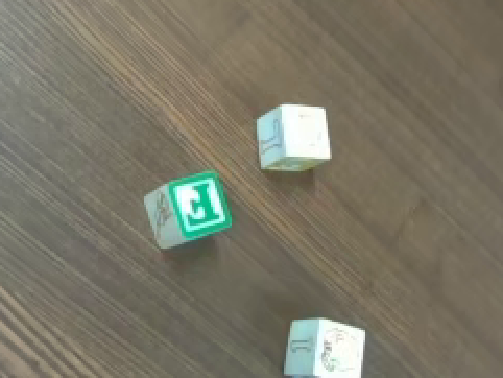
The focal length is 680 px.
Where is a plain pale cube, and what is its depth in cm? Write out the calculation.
Location: (326, 345)
Endpoints: (288, 347), (361, 355)
Size in pixels = √((361 − 288)² + (355 − 347)²) = 73 px
Physical size ≈ 3.8 cm
Depth = focal length × physical size / size in pixels = 680 × 3.8 / 73 = 35.4 cm
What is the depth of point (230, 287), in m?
0.365
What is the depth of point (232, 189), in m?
0.380
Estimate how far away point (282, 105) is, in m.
0.409
